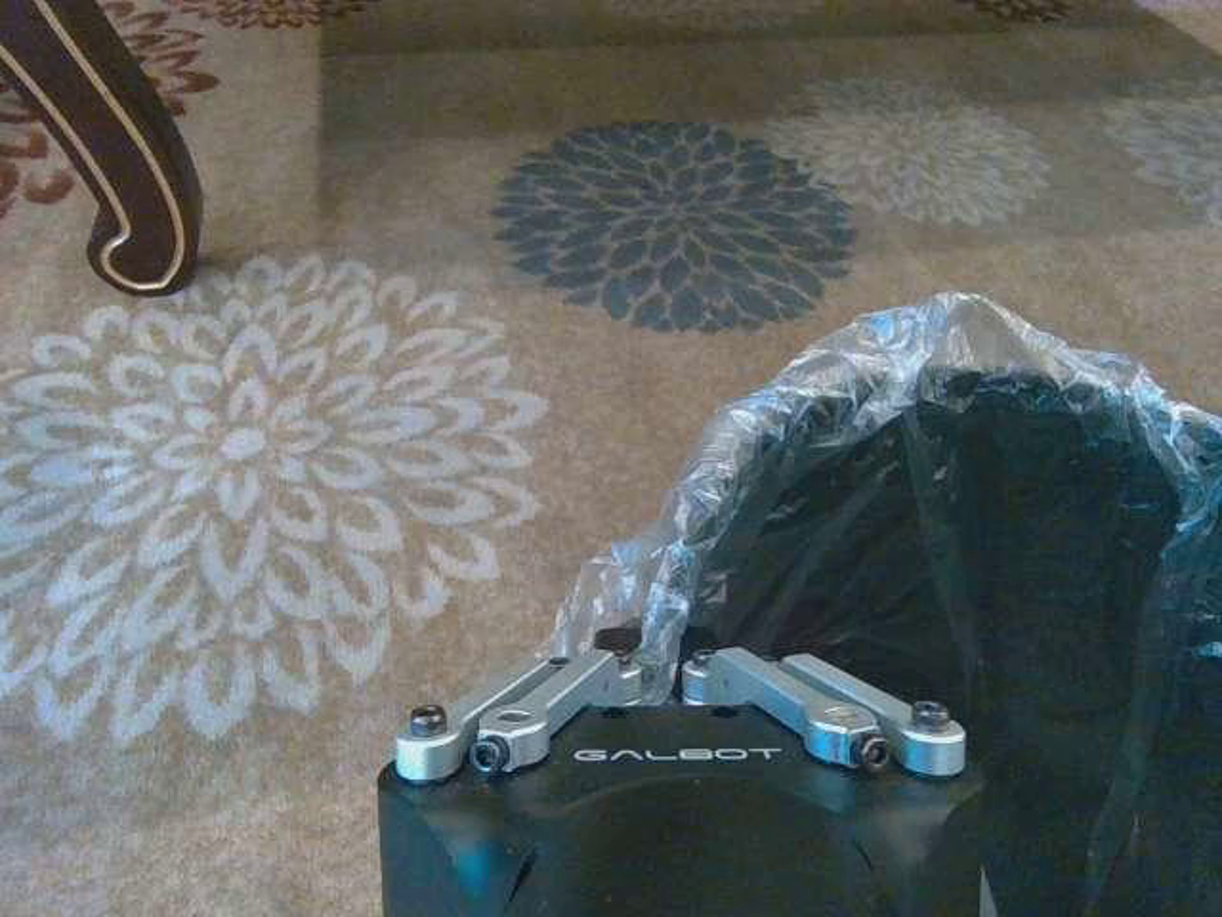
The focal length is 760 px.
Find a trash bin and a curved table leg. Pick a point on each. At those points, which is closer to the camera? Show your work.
Trash bin: at (993, 612), depth ~ 23.3 cm
Curved table leg: at (115, 155), depth ~ 56.3 cm
Compare the depths: 23.3 < 56.3
Closer: trash bin
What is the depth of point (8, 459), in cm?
54.2
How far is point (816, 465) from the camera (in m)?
0.212
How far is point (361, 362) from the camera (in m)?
0.624
